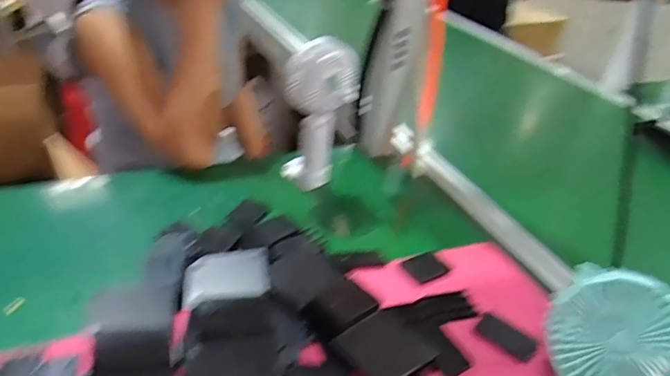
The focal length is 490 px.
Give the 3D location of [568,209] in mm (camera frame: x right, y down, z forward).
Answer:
(746, 70, 1574)

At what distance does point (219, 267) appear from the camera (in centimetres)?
46.3

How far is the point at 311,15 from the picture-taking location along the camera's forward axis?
5.987ft

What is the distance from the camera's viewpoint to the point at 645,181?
97.9 centimetres

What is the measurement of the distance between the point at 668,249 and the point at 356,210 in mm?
850

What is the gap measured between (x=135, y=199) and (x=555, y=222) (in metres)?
1.438

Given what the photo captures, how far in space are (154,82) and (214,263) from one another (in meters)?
0.374

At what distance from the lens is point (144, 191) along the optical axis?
631mm

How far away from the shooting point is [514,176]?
1724 mm

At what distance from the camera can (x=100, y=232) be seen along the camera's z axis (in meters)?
0.558

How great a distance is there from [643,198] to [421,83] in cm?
62.5

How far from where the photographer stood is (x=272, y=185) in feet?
2.248

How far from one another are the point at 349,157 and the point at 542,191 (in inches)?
43.51

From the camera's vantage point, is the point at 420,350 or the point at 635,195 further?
the point at 635,195

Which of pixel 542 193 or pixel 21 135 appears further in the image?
pixel 542 193

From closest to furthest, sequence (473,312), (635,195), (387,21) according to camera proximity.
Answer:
(473,312)
(387,21)
(635,195)

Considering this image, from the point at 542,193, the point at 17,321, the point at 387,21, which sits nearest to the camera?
the point at 17,321

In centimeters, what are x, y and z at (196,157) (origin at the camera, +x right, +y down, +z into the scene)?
(-18.7, -4.1, 66.5)

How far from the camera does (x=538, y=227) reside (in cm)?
175.9

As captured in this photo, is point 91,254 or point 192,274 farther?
point 91,254

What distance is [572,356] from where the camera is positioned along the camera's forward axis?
0.391 metres

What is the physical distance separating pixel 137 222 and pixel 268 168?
200mm

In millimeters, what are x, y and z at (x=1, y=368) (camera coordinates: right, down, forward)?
(-261, 142, 386)
